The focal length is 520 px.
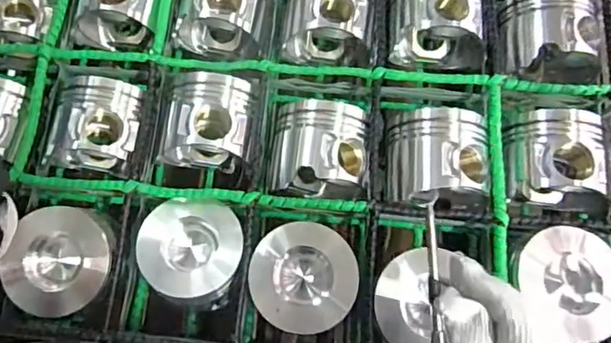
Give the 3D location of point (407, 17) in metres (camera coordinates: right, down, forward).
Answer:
(0.122, -0.185, 0.626)

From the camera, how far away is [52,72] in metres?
0.626

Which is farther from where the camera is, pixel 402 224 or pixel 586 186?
pixel 402 224

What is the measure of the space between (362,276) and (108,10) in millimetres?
428

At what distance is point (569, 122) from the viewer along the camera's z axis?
1.923 ft

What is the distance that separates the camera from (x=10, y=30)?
61.8cm

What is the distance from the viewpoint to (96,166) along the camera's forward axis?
2.055ft

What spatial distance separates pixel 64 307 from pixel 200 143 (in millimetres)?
251

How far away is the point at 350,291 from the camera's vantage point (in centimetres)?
53.6

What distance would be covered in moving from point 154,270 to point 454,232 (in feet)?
1.138

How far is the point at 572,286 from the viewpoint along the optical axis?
1.836 ft

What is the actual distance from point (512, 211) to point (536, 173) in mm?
105

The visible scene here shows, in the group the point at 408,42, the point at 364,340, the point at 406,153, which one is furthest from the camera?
the point at 408,42

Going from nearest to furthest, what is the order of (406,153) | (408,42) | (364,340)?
(364,340)
(406,153)
(408,42)

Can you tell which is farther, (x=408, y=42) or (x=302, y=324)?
(x=408, y=42)

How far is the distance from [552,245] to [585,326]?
0.096 metres

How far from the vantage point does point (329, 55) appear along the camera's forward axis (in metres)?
0.676

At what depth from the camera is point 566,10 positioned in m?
0.615

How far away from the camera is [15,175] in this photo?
21.78 inches

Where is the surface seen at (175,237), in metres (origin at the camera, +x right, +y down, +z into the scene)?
(-0.143, 0.072, 0.568)

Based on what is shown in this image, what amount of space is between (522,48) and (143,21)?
455mm

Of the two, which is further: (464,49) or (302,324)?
(464,49)

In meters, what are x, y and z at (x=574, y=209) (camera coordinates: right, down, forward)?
(0.308, 0.042, 0.620)
